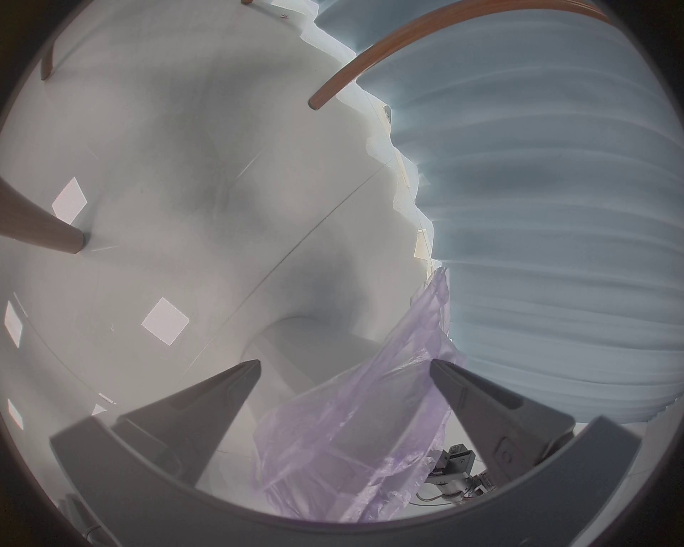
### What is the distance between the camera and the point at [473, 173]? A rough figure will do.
I'd say 0.37 m.

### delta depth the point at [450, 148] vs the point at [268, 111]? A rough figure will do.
That's about 0.14 m.

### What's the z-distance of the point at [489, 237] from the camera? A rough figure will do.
Roughly 0.47 m from the viewpoint.

